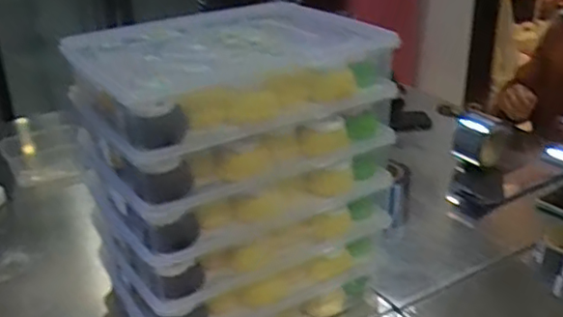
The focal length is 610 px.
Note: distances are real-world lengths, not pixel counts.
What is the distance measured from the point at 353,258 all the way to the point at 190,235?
0.281m

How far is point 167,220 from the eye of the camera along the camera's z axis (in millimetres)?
670

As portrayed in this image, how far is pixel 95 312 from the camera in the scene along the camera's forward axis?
2.965 ft

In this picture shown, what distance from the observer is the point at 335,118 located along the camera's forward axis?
2.563 ft

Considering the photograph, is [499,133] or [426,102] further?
[426,102]

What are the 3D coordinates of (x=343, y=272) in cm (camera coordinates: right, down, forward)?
(8.9, 16.3, 88.4)

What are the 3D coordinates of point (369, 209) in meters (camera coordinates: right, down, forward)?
(0.123, 0.071, 0.865)

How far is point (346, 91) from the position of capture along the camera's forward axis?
76.5 cm

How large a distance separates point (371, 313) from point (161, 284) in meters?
0.339

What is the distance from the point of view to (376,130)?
82.6 cm

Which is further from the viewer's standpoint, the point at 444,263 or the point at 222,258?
the point at 444,263

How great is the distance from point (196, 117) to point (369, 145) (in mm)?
261

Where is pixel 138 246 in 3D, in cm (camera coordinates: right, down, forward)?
(-17.4, 10.8, 74.1)

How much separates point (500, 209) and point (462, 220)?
72 millimetres

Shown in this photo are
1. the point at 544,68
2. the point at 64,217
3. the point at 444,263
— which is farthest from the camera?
the point at 544,68

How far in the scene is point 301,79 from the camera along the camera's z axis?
0.718m

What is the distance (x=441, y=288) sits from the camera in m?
0.994

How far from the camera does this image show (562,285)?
0.988 m

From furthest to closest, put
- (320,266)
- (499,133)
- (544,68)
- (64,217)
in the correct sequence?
(544,68) > (499,133) > (64,217) > (320,266)

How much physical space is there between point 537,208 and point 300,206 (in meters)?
0.557

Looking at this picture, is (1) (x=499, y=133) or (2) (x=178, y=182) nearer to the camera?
(2) (x=178, y=182)

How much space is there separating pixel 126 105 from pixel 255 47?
242mm

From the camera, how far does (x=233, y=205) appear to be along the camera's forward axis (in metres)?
0.731
